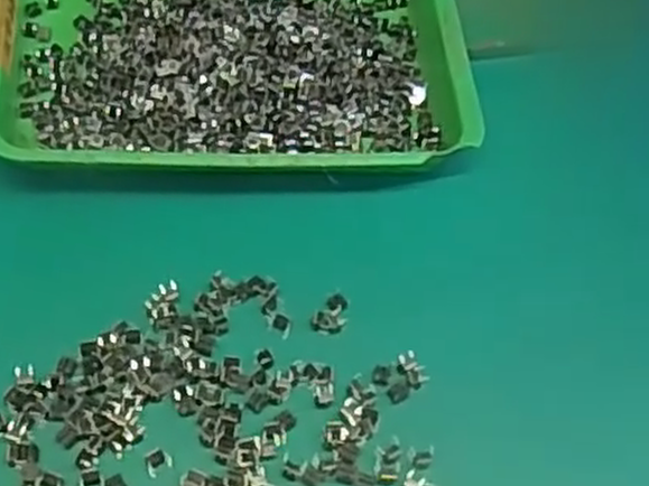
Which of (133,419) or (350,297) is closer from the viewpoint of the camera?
(133,419)

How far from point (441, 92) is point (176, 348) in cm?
17.4

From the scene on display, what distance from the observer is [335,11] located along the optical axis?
0.431m

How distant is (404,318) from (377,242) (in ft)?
0.115

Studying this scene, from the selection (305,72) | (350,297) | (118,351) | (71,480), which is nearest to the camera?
(71,480)

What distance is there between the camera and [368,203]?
0.374m

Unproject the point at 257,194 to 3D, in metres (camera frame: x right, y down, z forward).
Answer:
(-0.028, -0.020, 0.367)

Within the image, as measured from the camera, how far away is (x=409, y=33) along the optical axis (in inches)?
17.18

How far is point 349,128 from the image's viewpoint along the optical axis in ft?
1.306

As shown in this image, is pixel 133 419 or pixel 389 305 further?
pixel 389 305

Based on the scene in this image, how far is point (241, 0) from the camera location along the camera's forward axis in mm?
421

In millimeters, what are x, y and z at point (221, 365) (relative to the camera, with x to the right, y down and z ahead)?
(-38, 45, 327)

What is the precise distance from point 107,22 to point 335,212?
143mm

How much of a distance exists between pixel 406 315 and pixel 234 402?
78 millimetres

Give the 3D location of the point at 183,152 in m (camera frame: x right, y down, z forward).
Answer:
(-0.059, -0.037, 0.365)

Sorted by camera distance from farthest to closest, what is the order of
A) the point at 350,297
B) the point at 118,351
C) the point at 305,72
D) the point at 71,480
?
the point at 305,72, the point at 350,297, the point at 118,351, the point at 71,480

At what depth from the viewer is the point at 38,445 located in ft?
0.977

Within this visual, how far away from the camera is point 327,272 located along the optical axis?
1.176 feet

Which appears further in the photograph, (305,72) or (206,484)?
(305,72)

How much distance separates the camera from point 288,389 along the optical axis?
32.6 centimetres

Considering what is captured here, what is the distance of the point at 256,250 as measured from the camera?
36.0cm

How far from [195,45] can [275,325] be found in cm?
13.7

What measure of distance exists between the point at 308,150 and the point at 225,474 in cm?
14.1
